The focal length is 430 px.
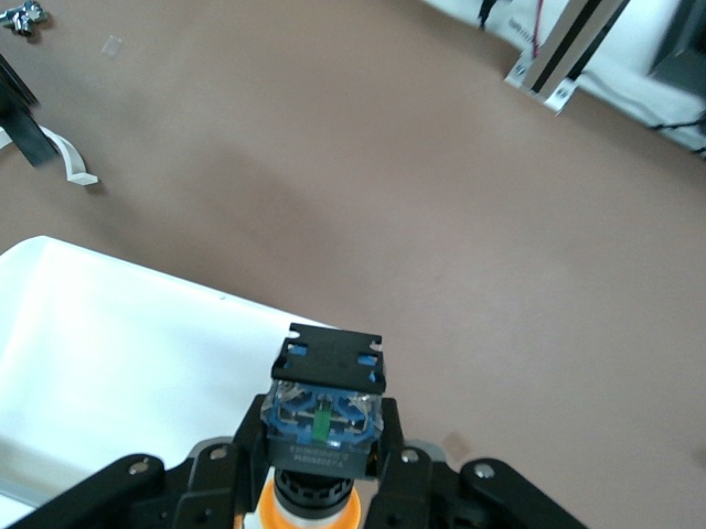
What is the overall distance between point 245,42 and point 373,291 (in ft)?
1.25

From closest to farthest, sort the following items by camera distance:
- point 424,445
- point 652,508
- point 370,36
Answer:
point 424,445, point 652,508, point 370,36

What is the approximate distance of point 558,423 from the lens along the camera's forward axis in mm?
493

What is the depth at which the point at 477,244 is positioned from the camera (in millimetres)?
523

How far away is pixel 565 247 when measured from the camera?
51.5cm

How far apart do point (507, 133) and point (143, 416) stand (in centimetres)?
50.7

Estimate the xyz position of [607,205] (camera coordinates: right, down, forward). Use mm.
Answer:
(307, -74, 517)

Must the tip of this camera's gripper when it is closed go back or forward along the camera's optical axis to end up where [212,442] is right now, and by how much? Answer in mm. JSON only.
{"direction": "back", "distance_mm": 35}

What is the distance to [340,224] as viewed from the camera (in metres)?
0.54

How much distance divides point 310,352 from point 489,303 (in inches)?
16.38

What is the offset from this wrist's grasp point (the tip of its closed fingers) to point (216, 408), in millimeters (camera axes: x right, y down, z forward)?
(-104, 58, 188)

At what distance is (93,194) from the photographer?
568mm

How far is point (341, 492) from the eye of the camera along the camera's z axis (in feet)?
0.48

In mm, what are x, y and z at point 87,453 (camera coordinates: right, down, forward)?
(-232, 162, 366)

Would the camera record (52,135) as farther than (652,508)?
Yes

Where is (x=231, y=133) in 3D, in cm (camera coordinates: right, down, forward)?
(-16.5, -17.5, 56.3)

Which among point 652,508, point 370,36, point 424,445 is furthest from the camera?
point 370,36

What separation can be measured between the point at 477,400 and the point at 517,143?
320 mm

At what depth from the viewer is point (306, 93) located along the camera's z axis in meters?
0.56

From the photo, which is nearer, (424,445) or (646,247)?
(424,445)

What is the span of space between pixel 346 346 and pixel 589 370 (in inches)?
18.11

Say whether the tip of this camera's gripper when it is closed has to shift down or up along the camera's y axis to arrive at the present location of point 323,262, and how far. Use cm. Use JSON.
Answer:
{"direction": "up", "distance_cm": 6.4}

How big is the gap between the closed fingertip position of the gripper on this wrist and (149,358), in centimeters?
24.6

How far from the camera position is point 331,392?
0.13 m

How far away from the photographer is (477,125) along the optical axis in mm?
540

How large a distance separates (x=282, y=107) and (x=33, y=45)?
377 millimetres

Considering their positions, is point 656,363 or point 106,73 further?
point 106,73
